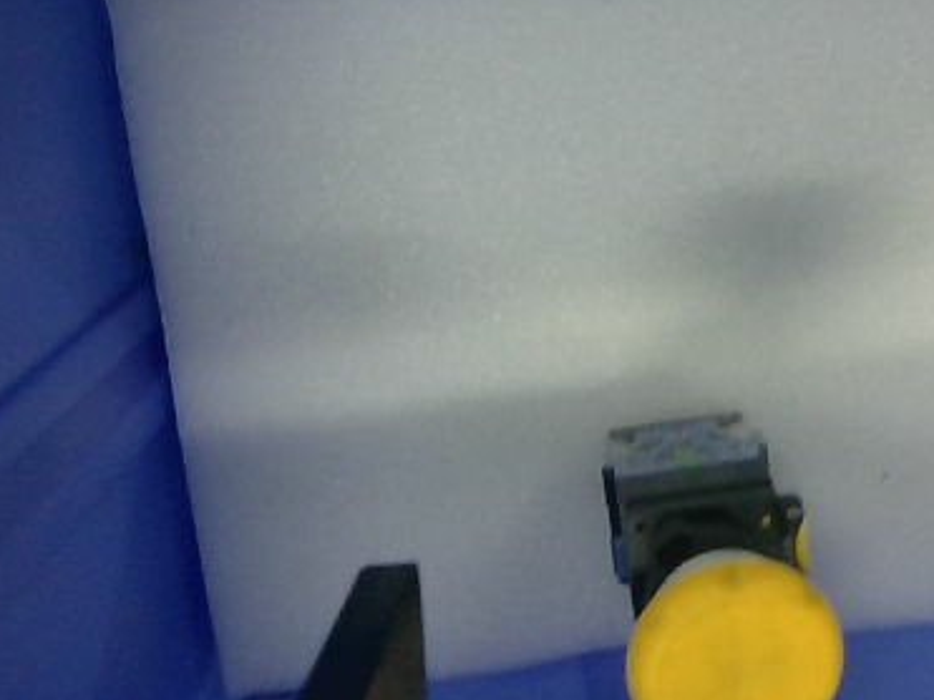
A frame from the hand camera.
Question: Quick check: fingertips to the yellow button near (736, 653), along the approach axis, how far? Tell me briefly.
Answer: That'd be 0.042 metres.

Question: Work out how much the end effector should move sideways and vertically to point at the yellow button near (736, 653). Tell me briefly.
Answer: 0.007 metres to the right and 0.030 metres down, then it's aligned.

